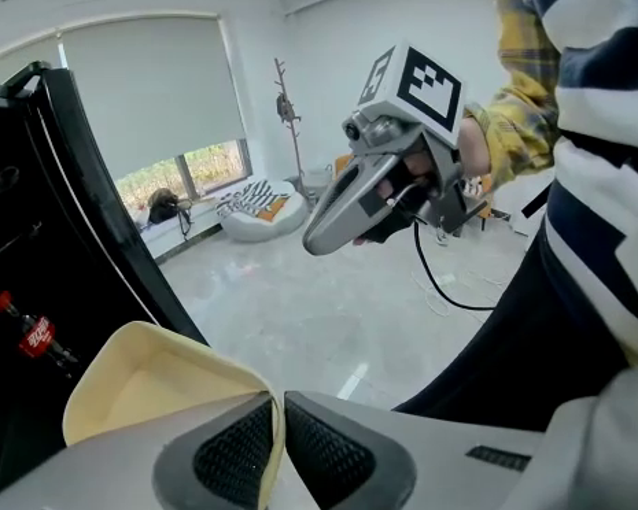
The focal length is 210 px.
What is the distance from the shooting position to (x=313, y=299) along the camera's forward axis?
49.19 inches

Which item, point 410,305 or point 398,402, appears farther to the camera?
point 410,305

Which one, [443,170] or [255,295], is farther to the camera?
[255,295]

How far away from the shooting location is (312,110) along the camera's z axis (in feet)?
7.854

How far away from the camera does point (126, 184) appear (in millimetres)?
1533

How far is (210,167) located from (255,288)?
1.951m

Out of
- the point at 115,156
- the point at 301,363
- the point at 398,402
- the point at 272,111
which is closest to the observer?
the point at 398,402

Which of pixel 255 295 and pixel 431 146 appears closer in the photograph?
pixel 431 146

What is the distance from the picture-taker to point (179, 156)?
6.480 feet

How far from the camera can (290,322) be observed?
3.581 feet

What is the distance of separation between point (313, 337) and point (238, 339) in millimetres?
408

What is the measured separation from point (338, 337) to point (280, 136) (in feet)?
8.681

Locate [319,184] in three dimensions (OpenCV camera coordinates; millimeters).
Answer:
(12, -882, 2590)

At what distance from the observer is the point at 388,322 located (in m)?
1.067

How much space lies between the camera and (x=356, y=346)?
0.950 metres

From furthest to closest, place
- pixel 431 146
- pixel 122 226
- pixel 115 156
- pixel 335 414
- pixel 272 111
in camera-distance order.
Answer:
pixel 272 111 → pixel 115 156 → pixel 122 226 → pixel 431 146 → pixel 335 414

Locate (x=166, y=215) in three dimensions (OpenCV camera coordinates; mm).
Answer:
(-1493, -448, 1748)

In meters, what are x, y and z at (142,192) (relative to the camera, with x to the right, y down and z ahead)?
(-1.791, -0.736, 1.689)

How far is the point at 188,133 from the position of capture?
6.426 ft

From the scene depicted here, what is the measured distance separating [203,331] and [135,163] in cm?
186.8

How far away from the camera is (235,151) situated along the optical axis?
2.662 meters

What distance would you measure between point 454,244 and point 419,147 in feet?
6.407

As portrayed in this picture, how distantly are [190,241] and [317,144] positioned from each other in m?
1.975
